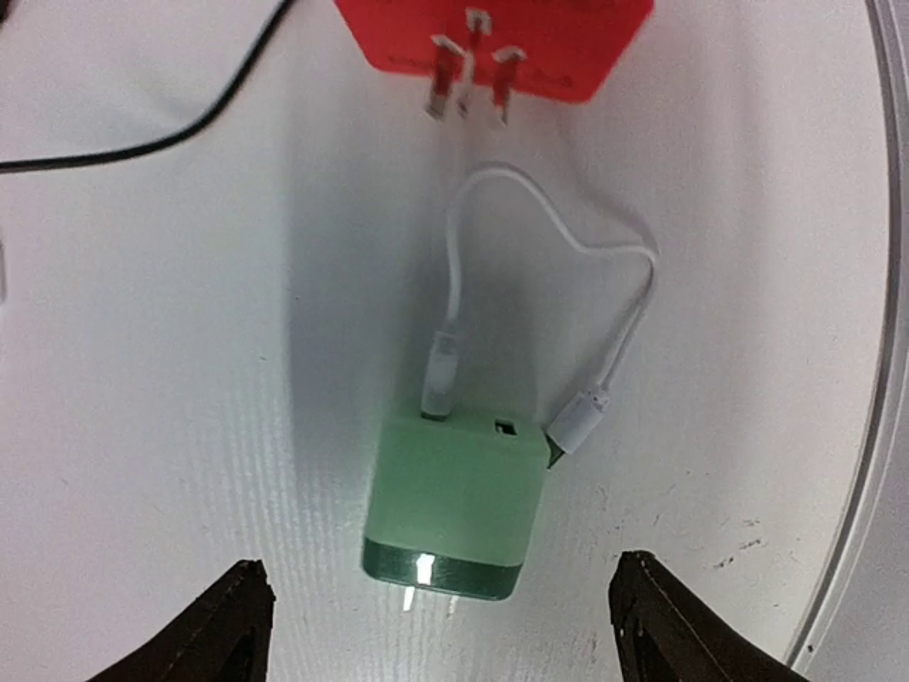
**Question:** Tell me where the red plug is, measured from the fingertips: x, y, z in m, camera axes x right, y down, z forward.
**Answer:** (0.023, -0.112, -0.006)

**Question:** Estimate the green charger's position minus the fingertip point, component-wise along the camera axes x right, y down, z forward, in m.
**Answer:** (0.003, -0.016, 0.016)

